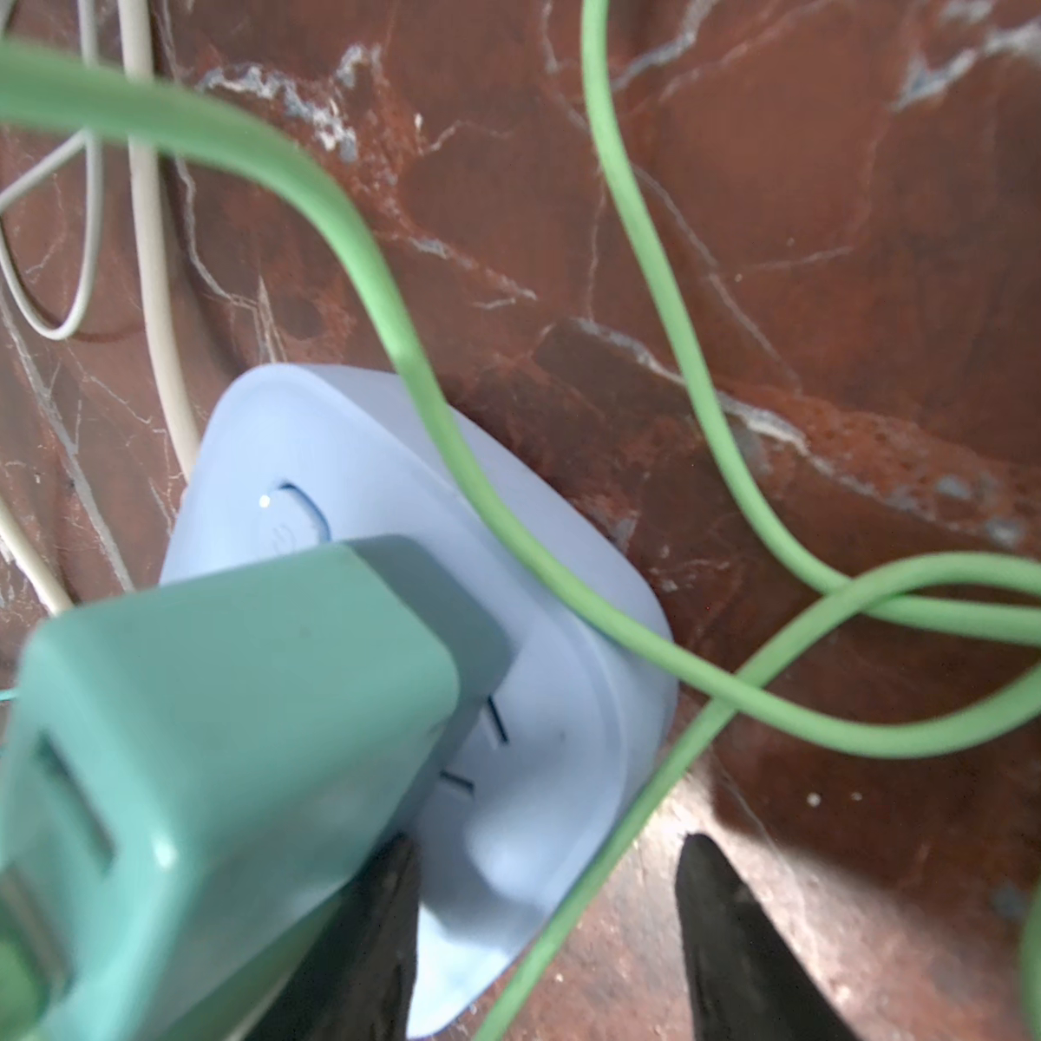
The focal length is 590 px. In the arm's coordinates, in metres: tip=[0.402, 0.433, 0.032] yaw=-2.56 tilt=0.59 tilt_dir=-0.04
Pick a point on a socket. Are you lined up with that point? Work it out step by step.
Socket: pixel (523, 738)
Where the gripper would land: (535, 859)
Gap right in the image ≈ 0.002 m
Gap up in the image ≈ 0.024 m
Image right, in the arm's axes = (cos(yaw), sin(yaw)) = (cos(-2.56), sin(-2.56)) = (-0.836, -0.549)
Image up, in the arm's axes = (-sin(yaw), cos(yaw)) = (0.549, -0.836)
Move = gap right * image right + gap up * image up = 0.002 * (-0.836, -0.549) + 0.024 * (0.549, -0.836) = (0.012, -0.021) m
Target = tip + move = (0.402, 0.433) + (0.012, -0.021) = (0.414, 0.412) m
Distance to move = sqrt(0.012^2 + (-0.021)^2) = 0.024 m
Lined up (within 0.02 m)? 0.024 >= 0.02, so no
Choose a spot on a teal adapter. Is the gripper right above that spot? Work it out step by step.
Teal adapter: pixel (235, 775)
Where the gripper would land: (535, 859)
Gap right in the image ≈ -0.001 m
Gap up in the image ≈ 0.038 m
Image right, in the arm's axes = (cos(yaw), sin(yaw)) = (cos(-2.56), sin(-2.56)) = (-0.836, -0.549)
Image up, in the arm's axes = (-sin(yaw), cos(yaw)) = (0.549, -0.836)
Move = gap right * image right + gap up * image up = -0.001 * (-0.836, -0.549) + 0.038 * (0.549, -0.836) = (0.022, -0.031) m
Target = tip + move = (0.402, 0.433) + (0.022, -0.031) = (0.424, 0.402) m
Distance to move = sqrt(0.022^2 + (-0.031)^2) = 0.038 m
Lined up (within 0.02 m)? 0.038 >= 0.02, so no
